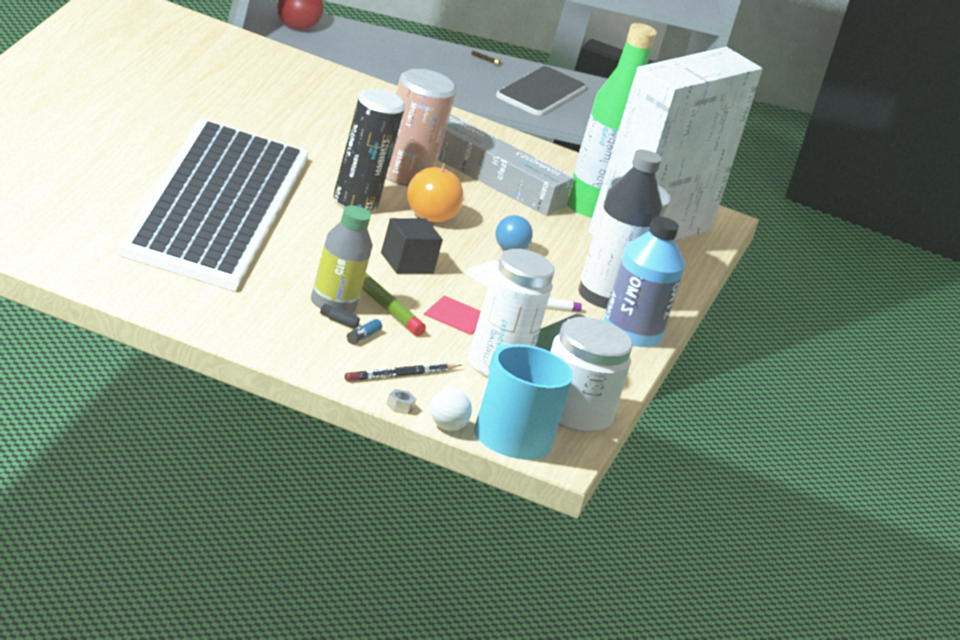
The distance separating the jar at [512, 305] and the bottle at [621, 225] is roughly 0.8 ft.
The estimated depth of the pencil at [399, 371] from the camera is 12.3 ft.
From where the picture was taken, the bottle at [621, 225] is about 13.0 ft away.
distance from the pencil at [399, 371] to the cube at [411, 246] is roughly 0.8 ft
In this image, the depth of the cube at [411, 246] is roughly 12.9 ft.
